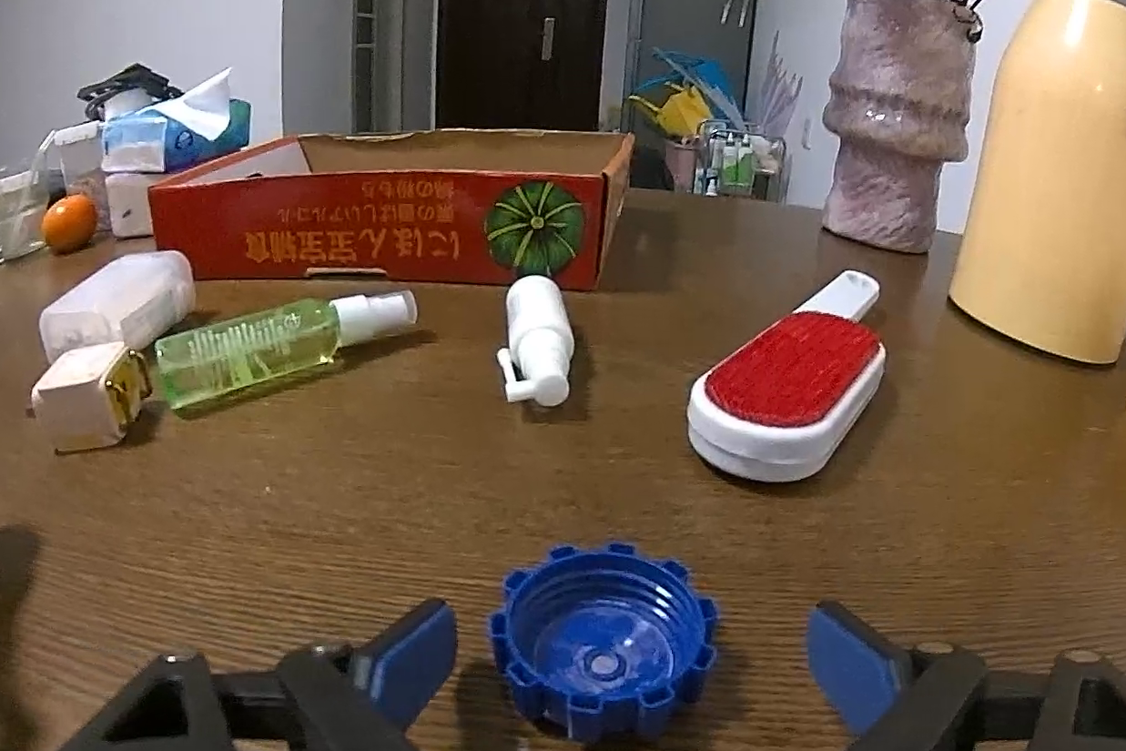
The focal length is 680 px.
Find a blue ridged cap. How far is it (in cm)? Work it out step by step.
Position in the image: (600, 638)
Edge pixels: (492, 649), (711, 637)
Apparent span = sqrt((711 - 492)^2 + (649 - 637)^2) = 219 px
Physical span: about 5.0 cm
Depth = focal length * physical span / apparent span = 680 * 5.0 / 219 = 15.5 cm
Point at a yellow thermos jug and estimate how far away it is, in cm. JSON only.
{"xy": [1090, 96], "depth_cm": 30.0}
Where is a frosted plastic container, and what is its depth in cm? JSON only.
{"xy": [130, 301], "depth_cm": 27.7}
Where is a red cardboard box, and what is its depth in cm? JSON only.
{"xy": [429, 207], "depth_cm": 36.2}
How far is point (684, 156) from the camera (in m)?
2.31
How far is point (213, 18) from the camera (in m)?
1.99
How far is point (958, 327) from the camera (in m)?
0.41
